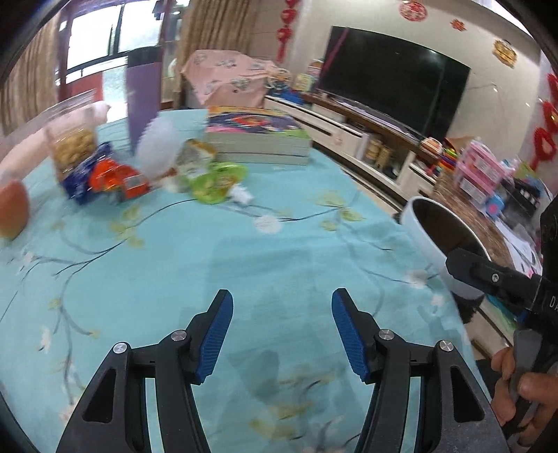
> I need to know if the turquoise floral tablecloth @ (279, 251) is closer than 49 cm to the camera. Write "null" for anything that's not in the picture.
yes
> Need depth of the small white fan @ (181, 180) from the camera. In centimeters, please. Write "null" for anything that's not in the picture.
null
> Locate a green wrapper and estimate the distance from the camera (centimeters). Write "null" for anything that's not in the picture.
(217, 179), 25.4 cm
